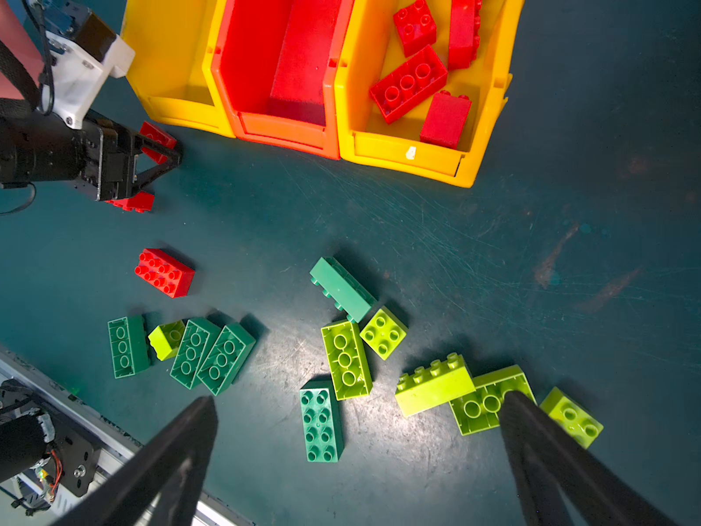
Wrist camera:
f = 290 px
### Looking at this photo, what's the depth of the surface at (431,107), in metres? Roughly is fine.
0.25 metres.

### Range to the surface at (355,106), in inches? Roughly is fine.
10 inches.

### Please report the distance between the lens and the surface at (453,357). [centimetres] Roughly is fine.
26 centimetres.

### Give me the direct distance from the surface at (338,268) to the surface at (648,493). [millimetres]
298 millimetres.

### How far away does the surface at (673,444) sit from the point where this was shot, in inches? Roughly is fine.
9 inches.

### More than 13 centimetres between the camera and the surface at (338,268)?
Yes.

